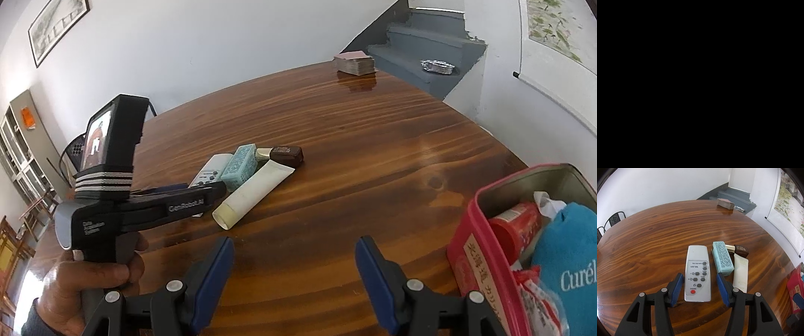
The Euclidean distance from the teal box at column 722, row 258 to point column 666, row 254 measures 11 centimeters.
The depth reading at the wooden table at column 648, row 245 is 17 centimeters.
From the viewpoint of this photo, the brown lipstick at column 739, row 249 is 15 centimeters away.
